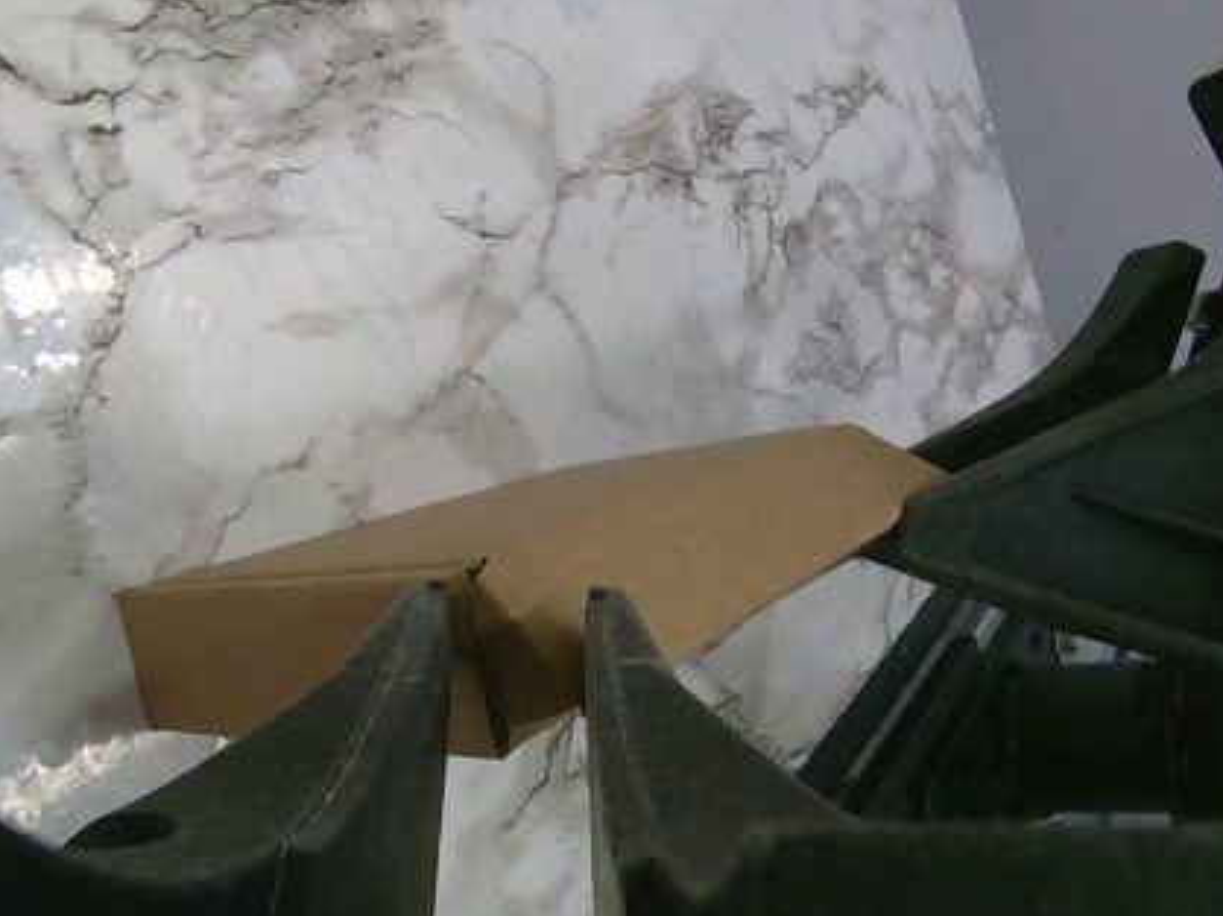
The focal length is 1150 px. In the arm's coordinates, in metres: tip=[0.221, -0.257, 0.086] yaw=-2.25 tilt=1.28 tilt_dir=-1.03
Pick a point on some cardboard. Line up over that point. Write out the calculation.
Cardboard: pixel (715, 531)
Where the gripper would land: (509, 618)
Error right in the picture ≈ 0.043 m
Error up in the picture ≈ 0.018 m
Picture right, in the arm's axes = (cos(yaw), sin(yaw)) = (cos(-2.25), sin(-2.25)) = (-0.628, -0.778)
Picture up, in the arm's axes = (-sin(yaw), cos(yaw)) = (0.778, -0.628)
Move = error right × picture right + error up × picture up = 0.043 × (-0.628, -0.778) + 0.018 × (0.778, -0.628) = (-0.013, -0.045) m
New position = tip + move = (0.221, -0.257) + (-0.013, -0.045) = (0.208, -0.302) m
Length of the move = √((-0.013)² + (-0.045)²) = 0.047 m
Already lined up (within 0.02 m)? 0.047 ≥ 0.02, so no
